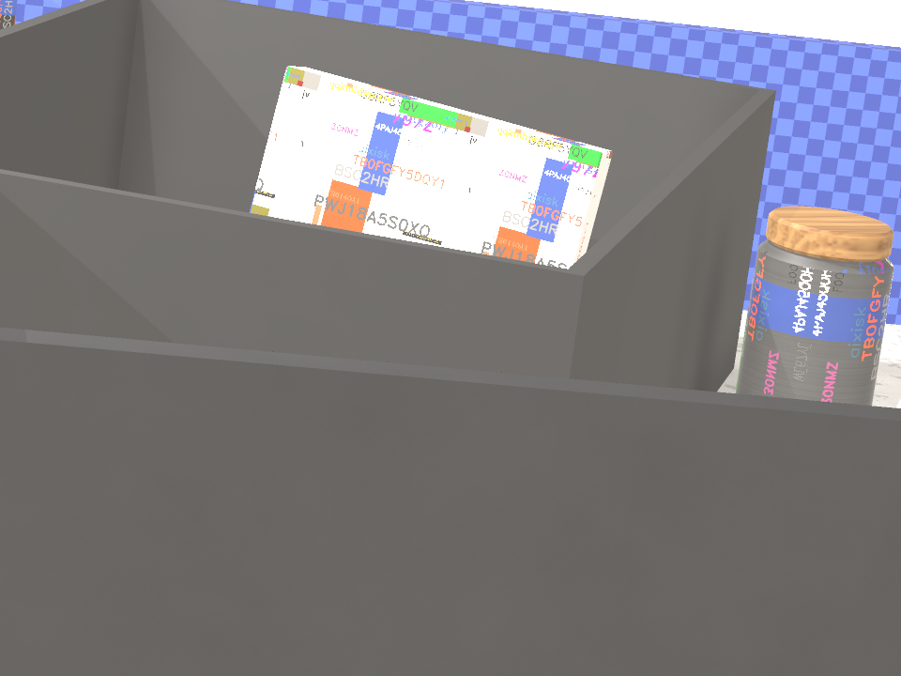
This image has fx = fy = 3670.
Distance of the jar at (x=817, y=307) from the lens (m)? Round it.
Answer: 1.9 meters
What's the depth to the box at (x=426, y=173) (m)? Round it.
Answer: 2.0 meters
How much further away from here is the spot at (x=382, y=221) than the spot at (x=292, y=313) (m)? Round it.
Answer: 0.4 meters
Work out how far the spot at (x=734, y=189) is from the camera's viewpoint. [m] Round it.
Answer: 2.0 meters
